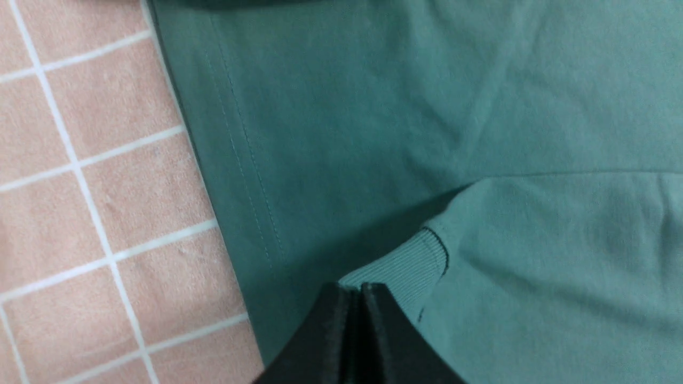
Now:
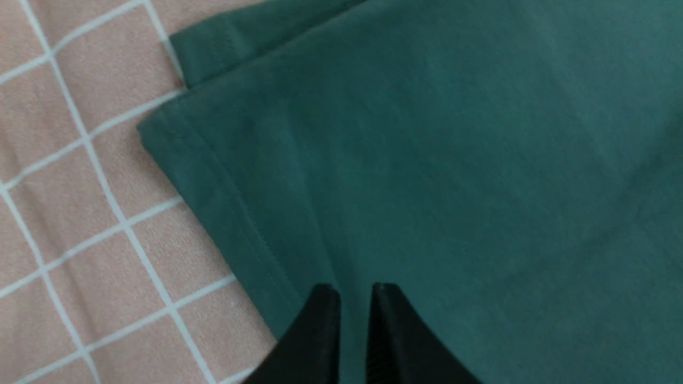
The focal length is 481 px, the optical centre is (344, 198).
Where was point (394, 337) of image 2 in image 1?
on the gripper
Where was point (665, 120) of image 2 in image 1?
out of view
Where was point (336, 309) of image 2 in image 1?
on the gripper
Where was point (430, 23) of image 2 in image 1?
out of view
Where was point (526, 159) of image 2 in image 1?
out of view
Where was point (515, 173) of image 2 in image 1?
out of view
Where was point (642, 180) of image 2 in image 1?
out of view
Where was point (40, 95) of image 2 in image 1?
out of view
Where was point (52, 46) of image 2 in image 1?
out of view
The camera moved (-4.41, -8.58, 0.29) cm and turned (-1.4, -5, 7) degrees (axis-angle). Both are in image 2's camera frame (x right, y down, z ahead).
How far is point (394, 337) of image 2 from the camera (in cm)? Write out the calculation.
Match in image 1: it moves with the camera, so can't triangulate
Depth ≈ 8.7 cm
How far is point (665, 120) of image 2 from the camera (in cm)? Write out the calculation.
Match in image 1: out of view, so can't triangulate
Depth ≈ 16.8 cm
